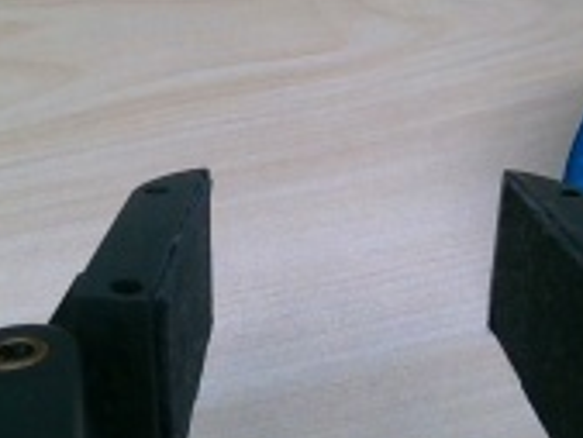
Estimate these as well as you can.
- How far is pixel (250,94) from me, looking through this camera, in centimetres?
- 20.3cm
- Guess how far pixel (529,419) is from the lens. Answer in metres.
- 0.154m
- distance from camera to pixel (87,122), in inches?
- 7.7in
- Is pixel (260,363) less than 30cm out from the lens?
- yes
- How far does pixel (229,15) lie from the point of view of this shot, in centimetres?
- 22.0cm
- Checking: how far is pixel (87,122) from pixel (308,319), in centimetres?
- 7.9cm
